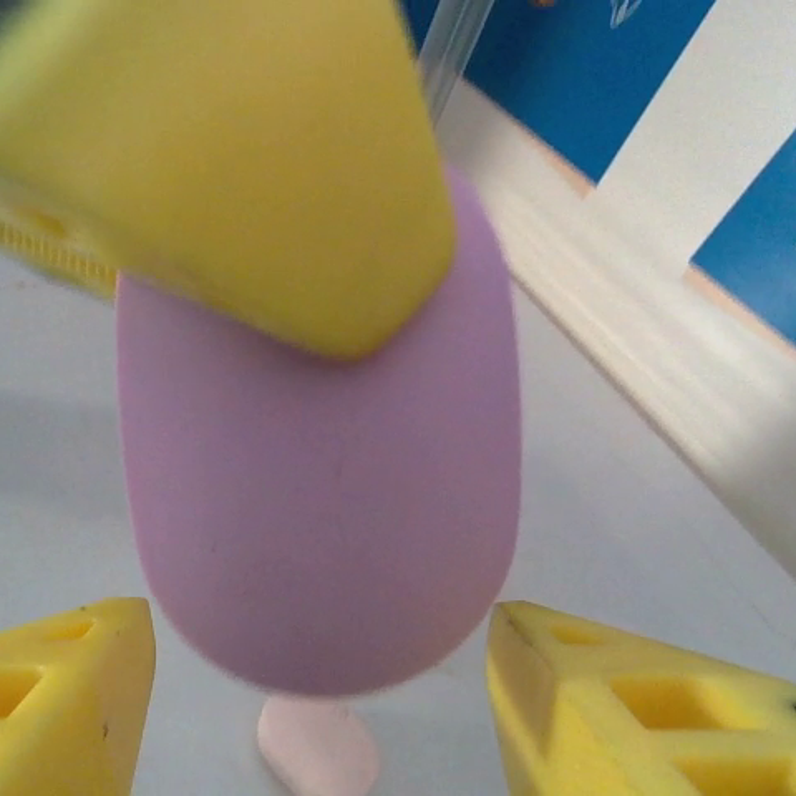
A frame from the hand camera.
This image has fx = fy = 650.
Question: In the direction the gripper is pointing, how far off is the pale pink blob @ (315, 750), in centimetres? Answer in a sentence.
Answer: The axial distance from the jaws to the pale pink blob @ (315, 750) is 13.6 cm.

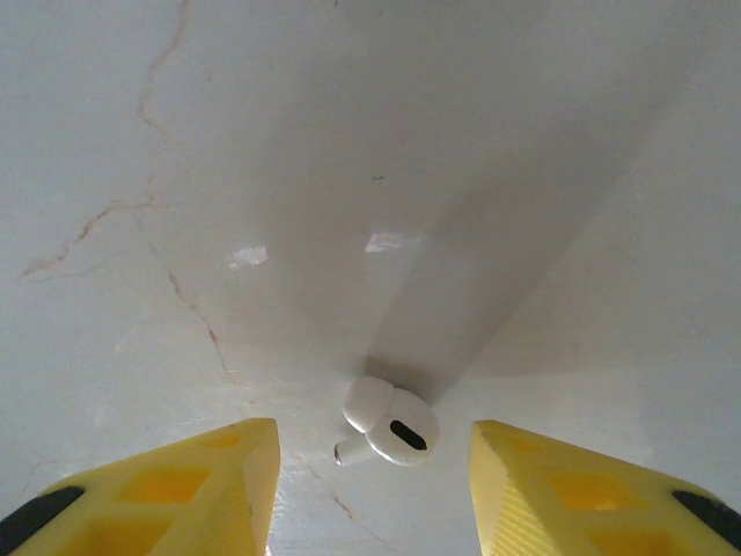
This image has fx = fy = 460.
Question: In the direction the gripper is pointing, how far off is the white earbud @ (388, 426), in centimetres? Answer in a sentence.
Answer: The axial distance from the jaws to the white earbud @ (388, 426) is 0.7 cm.

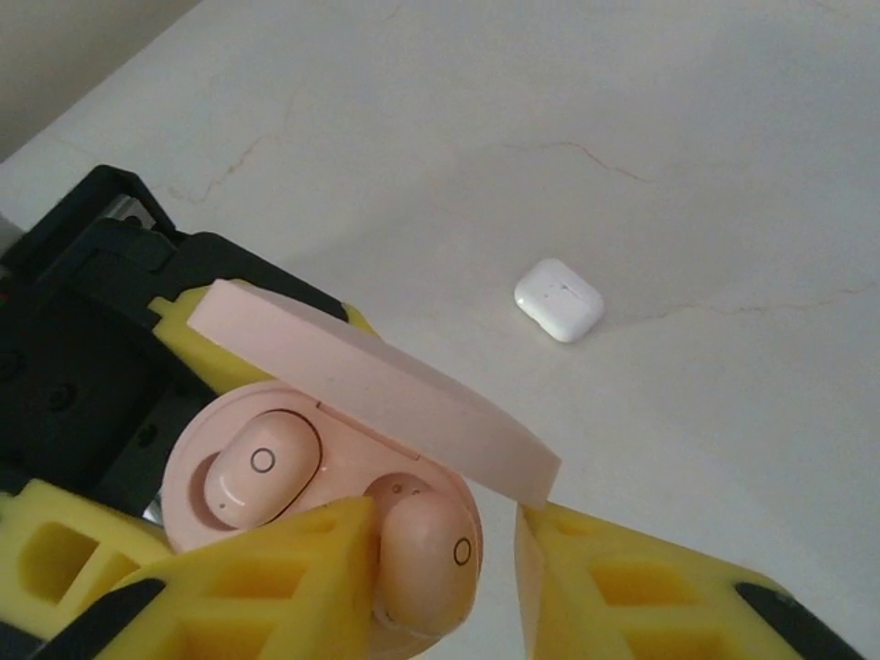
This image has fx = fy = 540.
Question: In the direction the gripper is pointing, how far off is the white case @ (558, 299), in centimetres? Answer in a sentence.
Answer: The axial distance from the jaws to the white case @ (558, 299) is 27.4 cm.

